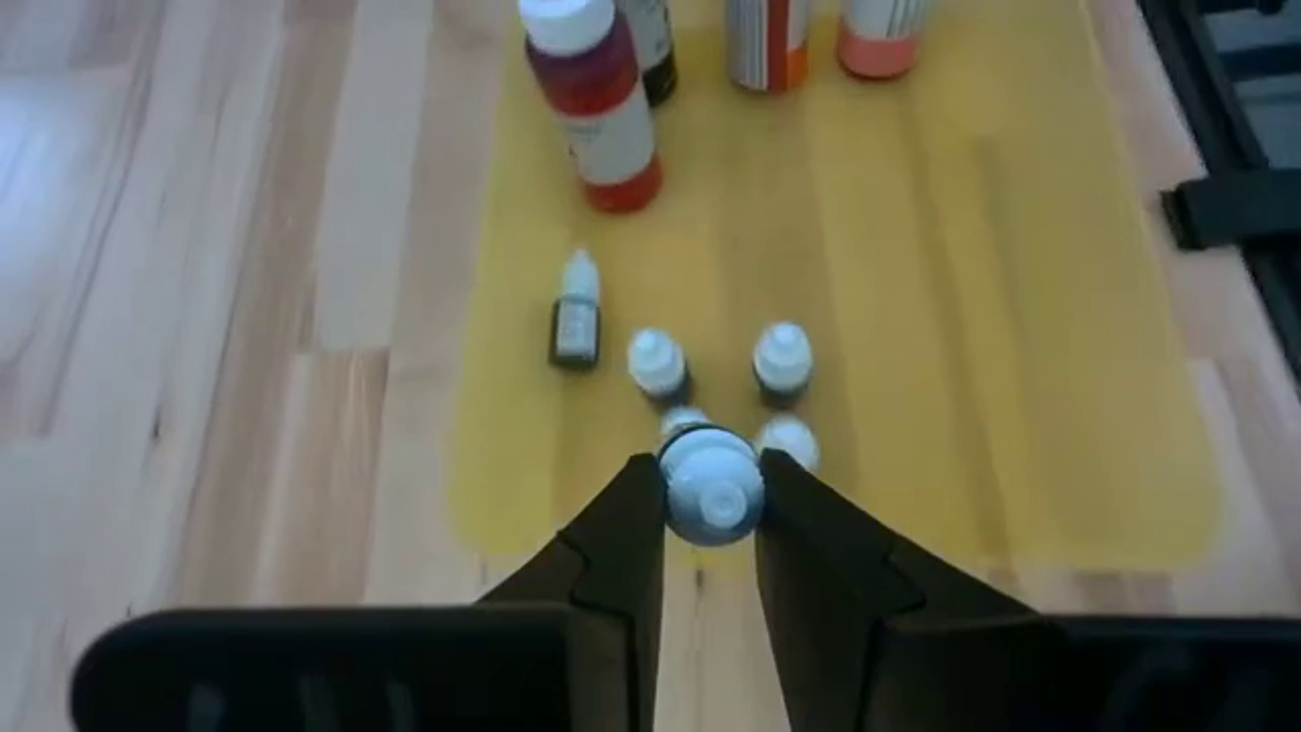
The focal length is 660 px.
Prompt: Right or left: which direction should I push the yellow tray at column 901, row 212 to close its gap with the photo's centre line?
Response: left

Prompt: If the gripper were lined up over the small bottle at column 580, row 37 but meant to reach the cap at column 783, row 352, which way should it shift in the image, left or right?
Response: right

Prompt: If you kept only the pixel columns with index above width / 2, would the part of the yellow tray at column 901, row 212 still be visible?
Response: yes

